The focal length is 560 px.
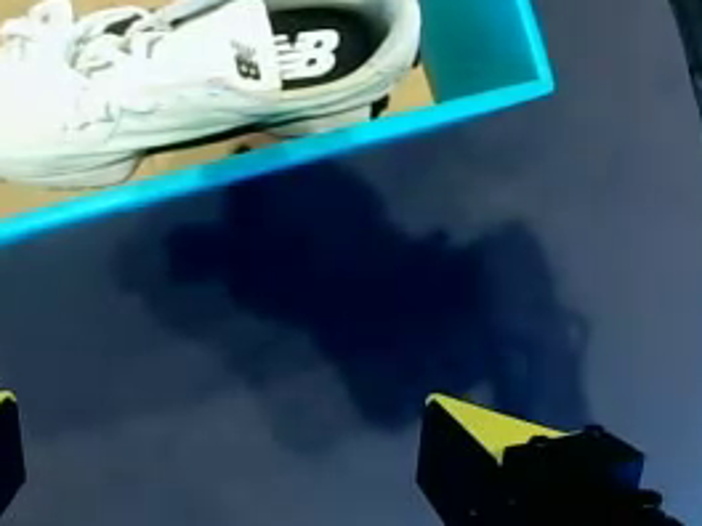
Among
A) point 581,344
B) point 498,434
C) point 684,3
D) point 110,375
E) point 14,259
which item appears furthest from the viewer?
point 684,3

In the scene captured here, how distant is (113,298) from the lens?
35.8 cm

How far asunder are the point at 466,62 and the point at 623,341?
1.015 feet

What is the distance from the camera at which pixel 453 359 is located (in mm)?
434

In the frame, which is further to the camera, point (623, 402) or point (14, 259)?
point (623, 402)

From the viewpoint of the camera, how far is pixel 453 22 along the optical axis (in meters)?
0.339

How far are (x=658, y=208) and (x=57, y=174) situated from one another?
51.0 centimetres

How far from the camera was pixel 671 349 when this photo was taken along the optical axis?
0.509 metres

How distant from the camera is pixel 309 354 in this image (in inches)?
15.79

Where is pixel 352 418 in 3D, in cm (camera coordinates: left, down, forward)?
(-0.4, 11.8, 41.6)

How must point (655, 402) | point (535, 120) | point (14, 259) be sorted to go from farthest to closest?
point (655, 402)
point (535, 120)
point (14, 259)

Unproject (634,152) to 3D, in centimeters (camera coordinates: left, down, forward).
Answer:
(-27.0, -9.2, 47.0)

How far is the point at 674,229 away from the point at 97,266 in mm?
519

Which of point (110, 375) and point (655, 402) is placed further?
point (655, 402)

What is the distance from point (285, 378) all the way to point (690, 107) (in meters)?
0.477

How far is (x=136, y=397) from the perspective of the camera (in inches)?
14.57

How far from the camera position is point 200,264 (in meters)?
0.373

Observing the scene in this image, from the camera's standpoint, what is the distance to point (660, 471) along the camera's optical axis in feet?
1.735

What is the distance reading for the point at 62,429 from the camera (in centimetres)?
35.7

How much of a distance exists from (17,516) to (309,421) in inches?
9.70

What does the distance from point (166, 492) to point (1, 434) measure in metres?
0.336

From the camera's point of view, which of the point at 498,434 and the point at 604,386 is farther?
the point at 604,386

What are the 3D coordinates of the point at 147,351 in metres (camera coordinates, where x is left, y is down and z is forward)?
(0.139, 0.064, 0.369)
